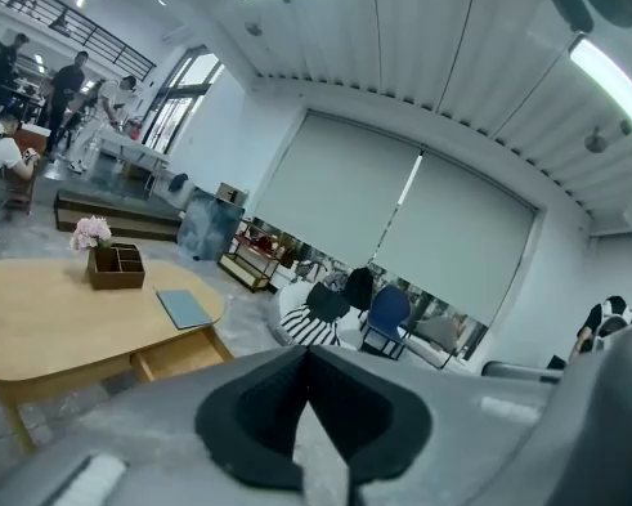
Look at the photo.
How far is the point at (384, 106) from where the picture was taken? 2.01m
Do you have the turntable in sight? No
Find the real distance, not the image one, between the point at (400, 140) and the point at (135, 128). 6.77m
